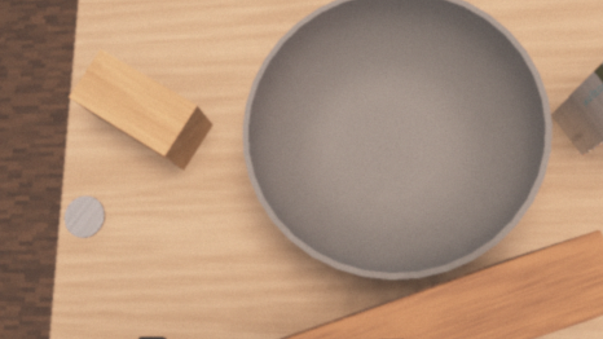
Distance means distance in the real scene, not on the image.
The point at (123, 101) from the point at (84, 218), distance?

8 cm

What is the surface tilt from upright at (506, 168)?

36 deg

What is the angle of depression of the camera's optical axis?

75 deg

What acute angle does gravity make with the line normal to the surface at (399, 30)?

55 deg

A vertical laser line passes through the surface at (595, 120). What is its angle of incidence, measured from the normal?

90 deg

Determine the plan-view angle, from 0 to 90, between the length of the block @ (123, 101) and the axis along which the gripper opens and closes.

32 deg

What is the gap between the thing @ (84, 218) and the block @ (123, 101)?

4 cm

